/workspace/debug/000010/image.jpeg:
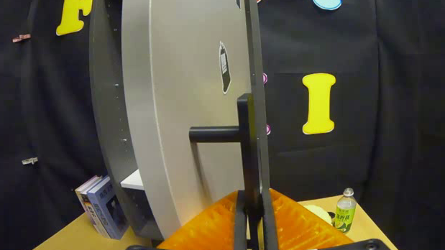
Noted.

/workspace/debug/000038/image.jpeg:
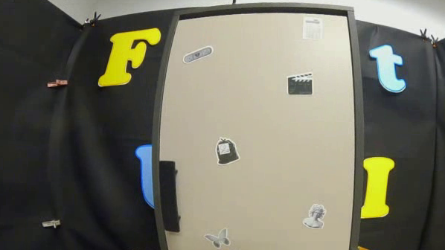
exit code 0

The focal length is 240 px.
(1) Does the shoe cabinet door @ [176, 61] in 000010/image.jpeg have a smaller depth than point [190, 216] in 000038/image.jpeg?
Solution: yes
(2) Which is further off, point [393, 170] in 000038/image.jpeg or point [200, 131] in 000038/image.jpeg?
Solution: point [393, 170] in 000038/image.jpeg
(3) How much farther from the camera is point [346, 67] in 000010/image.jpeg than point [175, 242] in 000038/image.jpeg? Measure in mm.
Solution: 458 millimetres
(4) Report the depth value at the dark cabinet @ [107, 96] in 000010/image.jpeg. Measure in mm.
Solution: about 526 millimetres
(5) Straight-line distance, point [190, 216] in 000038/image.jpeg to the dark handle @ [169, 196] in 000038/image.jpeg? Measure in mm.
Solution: about 61 millimetres
